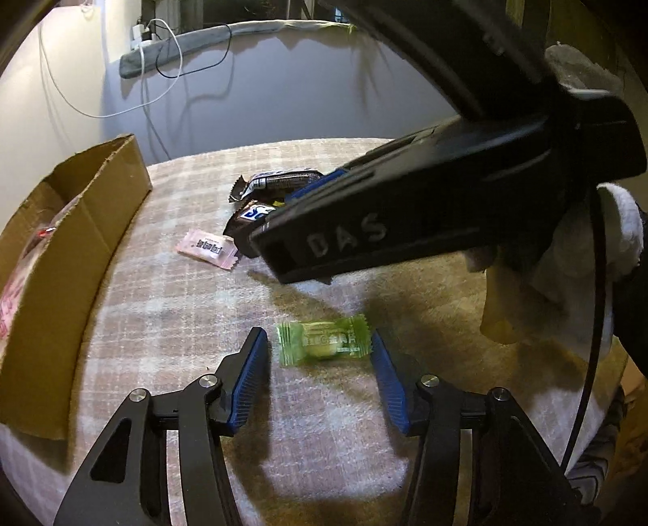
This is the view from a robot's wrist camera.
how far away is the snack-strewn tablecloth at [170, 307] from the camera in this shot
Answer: About 0.115 metres.
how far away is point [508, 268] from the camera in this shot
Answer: About 0.053 metres.
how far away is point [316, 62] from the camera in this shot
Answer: About 0.430 metres.
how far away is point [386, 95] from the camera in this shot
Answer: About 0.534 metres.
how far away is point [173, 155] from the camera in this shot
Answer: About 0.504 metres.
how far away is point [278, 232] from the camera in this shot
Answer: About 0.068 metres.
